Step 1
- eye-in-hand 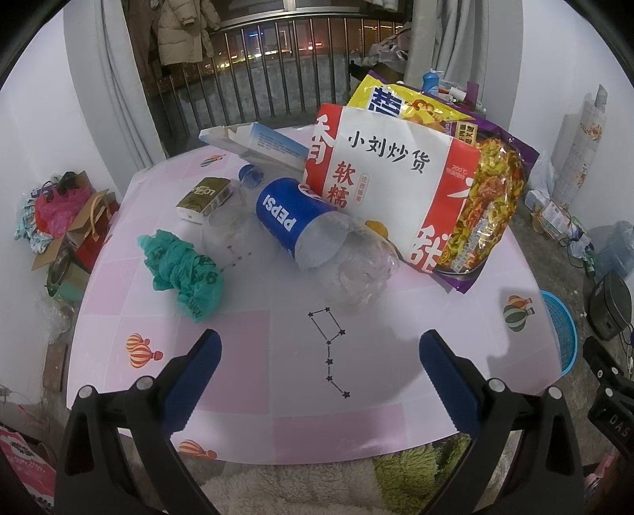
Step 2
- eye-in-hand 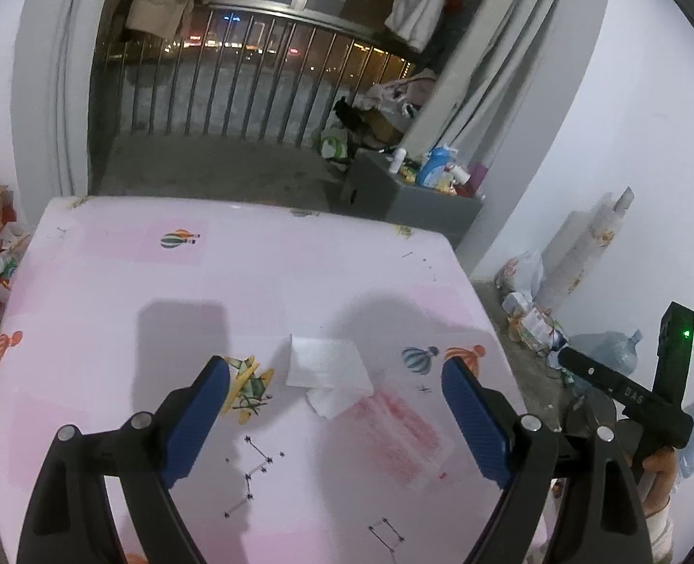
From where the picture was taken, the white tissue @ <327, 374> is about 11.6 in away.
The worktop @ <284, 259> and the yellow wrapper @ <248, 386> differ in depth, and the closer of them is the yellow wrapper.
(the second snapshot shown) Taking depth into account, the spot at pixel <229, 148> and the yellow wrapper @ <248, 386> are 78.3 in apart.
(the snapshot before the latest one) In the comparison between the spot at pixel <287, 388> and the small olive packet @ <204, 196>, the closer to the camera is the spot at pixel <287, 388>.
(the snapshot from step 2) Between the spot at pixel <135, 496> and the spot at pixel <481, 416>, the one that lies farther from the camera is the spot at pixel <481, 416>.
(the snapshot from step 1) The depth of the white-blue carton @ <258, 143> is 8.8 in.
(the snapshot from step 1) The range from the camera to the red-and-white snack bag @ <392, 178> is 8.2 in.
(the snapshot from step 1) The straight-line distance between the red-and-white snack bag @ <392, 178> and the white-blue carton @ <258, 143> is 5.5 in.
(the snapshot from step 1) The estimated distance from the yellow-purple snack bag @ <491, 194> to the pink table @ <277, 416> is 10.7 in.
